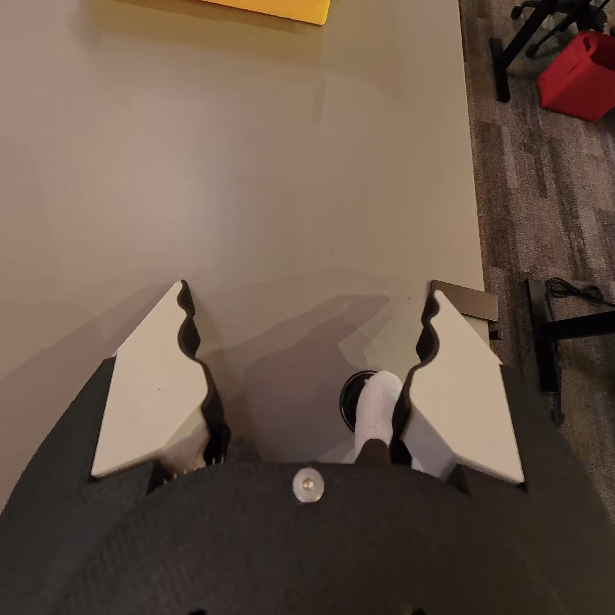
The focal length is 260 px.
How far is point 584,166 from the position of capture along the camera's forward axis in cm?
165.0

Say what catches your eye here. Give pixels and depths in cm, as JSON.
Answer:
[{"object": "dark metal bracket", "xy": [466, 299], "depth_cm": 17.0}]

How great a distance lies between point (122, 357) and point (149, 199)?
11.3 cm

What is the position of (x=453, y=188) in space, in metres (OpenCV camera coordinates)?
(0.112, -0.092, 0.198)

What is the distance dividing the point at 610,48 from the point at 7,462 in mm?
2947

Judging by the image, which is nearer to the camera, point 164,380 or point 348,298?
point 164,380

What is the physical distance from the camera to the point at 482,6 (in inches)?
76.28

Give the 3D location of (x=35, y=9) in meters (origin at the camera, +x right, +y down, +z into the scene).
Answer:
(-0.179, -0.196, 0.169)

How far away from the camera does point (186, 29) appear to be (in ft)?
0.625

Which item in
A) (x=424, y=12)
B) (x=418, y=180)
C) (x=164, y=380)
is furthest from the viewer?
(x=424, y=12)

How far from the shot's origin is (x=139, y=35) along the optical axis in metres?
0.180

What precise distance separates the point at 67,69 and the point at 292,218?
0.170 meters

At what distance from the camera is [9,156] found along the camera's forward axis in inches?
5.65

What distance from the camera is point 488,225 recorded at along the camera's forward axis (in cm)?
142.3

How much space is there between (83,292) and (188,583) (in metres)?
0.144

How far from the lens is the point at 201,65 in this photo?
186 mm

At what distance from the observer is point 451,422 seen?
6.5 centimetres

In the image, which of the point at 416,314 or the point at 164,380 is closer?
the point at 164,380
